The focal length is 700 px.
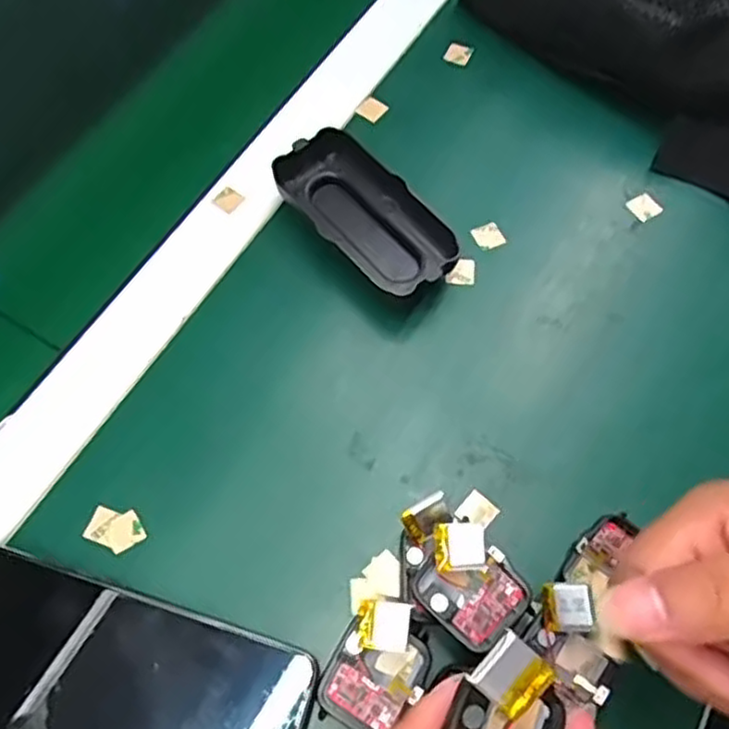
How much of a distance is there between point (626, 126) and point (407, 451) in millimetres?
246

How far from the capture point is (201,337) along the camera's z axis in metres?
0.37

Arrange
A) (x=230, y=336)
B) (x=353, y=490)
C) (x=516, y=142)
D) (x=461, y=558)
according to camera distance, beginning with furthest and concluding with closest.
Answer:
1. (x=516, y=142)
2. (x=230, y=336)
3. (x=353, y=490)
4. (x=461, y=558)

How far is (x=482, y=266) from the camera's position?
38.2 cm

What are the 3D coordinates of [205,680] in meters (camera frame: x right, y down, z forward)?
(-0.065, 0.129, 0.286)

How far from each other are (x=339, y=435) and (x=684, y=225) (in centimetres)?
23.2

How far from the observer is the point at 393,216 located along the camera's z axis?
38.8 centimetres

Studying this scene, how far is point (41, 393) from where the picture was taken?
36.5 cm

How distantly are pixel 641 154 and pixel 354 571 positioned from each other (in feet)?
0.96

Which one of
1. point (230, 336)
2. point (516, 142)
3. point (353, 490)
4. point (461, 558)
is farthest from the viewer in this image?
point (516, 142)

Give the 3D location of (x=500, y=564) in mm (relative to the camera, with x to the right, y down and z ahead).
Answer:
(58, 85, 295)

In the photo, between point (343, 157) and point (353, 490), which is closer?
point (353, 490)

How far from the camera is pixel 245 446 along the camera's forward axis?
13.58 inches

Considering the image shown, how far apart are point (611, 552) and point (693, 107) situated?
25.2 centimetres

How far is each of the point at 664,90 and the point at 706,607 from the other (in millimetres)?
306

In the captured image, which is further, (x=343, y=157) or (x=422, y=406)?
(x=343, y=157)

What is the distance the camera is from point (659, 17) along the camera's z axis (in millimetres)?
383

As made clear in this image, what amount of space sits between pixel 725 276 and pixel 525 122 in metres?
0.15

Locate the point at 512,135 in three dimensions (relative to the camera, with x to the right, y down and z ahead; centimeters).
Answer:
(9.1, -14.1, 42.8)

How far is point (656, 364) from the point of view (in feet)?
1.17

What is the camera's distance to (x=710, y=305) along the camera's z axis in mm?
372

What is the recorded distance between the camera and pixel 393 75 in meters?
0.44

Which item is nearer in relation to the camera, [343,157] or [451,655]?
[451,655]
